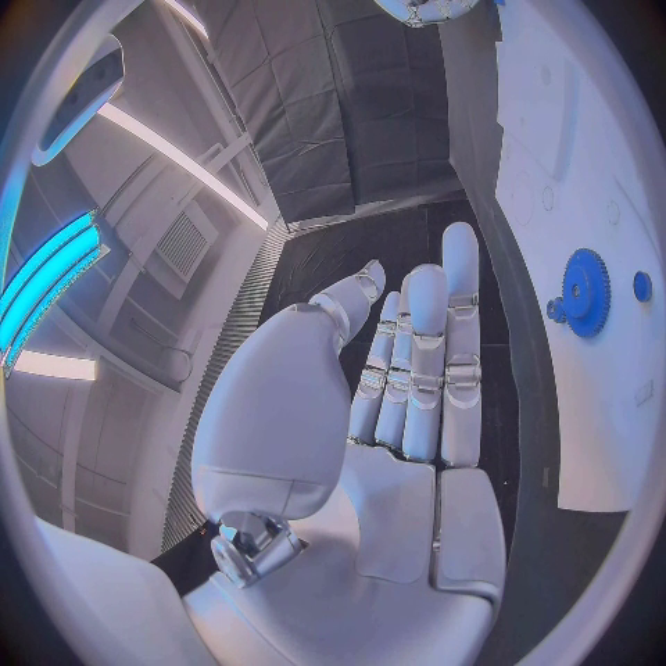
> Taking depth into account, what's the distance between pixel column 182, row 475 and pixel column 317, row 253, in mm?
About 1538mm apart.
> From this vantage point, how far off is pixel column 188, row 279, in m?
Its depth is about 1.551m.
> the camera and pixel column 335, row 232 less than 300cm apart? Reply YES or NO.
YES
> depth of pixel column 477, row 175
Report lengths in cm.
It's about 30.7cm away.
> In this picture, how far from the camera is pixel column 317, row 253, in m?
1.250m, roughly.
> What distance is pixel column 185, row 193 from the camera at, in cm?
115.3cm or so.
